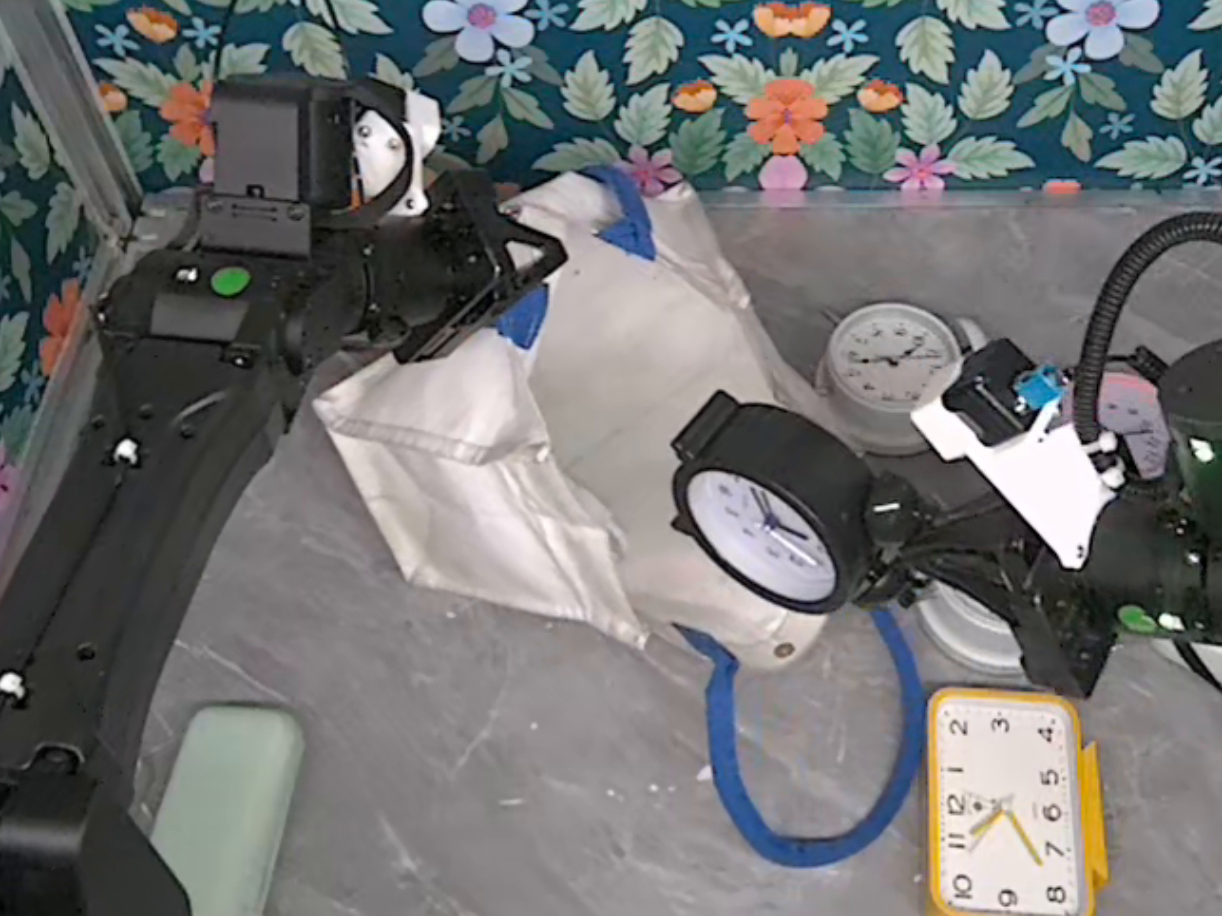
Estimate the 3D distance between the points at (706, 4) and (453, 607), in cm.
50.7
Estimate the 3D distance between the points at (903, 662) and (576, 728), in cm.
22.4
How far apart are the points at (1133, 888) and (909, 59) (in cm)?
64.9
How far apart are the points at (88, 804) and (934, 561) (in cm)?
36.7
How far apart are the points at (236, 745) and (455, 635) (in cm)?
16.1
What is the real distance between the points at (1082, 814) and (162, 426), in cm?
60.7
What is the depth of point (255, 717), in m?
0.883
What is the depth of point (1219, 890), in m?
0.863
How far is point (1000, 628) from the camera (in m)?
0.925
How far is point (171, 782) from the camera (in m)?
0.870
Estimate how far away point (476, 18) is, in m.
1.128
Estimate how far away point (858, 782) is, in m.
0.908
